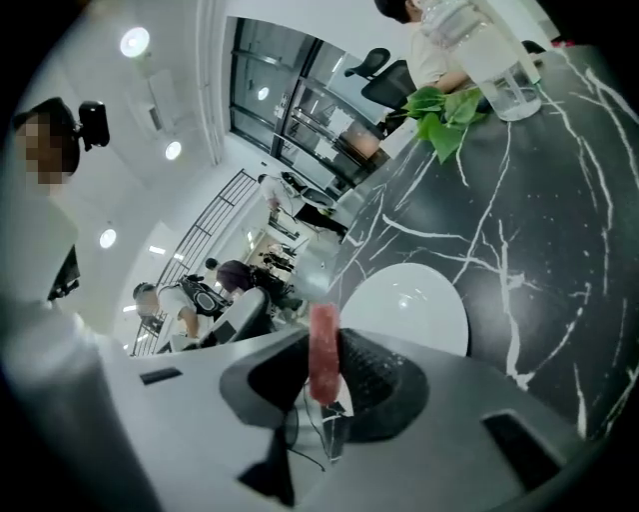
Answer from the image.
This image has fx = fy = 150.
depth to the empty round plate located at (409, 301):
0.13 m.
depth to the point at (443, 335):
0.08 m.
depth to the point at (346, 198):
4.17 m.
depth to the point at (302, 126):
3.02 m.
depth to the point at (370, 172):
3.46 m.
